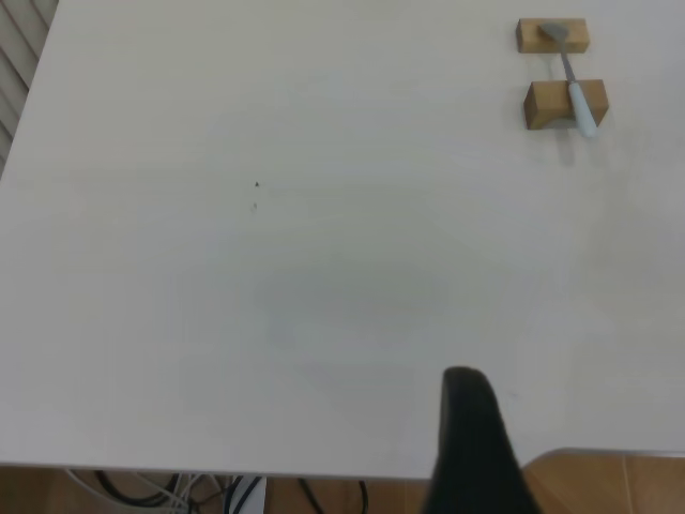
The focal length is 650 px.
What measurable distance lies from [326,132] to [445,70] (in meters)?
0.126

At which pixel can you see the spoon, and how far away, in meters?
(577, 103), 0.532 meters

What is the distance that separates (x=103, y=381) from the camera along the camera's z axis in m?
0.468

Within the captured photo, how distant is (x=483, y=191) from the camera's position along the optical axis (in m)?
0.535

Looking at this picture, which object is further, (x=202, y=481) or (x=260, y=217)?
(x=202, y=481)

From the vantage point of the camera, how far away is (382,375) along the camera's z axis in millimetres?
467

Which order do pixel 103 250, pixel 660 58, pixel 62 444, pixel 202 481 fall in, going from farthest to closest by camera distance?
pixel 202 481 > pixel 660 58 > pixel 103 250 > pixel 62 444

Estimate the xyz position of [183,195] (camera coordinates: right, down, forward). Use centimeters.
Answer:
(-13.6, -5.7, 53.8)

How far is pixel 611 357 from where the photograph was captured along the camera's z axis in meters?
0.470

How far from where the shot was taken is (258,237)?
51.9cm

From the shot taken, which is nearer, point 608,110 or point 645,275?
point 645,275

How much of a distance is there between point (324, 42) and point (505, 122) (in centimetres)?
18.4

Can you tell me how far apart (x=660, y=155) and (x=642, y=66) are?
0.097m

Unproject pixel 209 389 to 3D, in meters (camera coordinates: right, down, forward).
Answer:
(-0.099, 0.088, 0.464)

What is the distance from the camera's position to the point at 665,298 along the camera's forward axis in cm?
49.0

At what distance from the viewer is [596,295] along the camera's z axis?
19.37 inches

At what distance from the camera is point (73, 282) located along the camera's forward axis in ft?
1.652

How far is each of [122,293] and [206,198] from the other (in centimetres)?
10.1
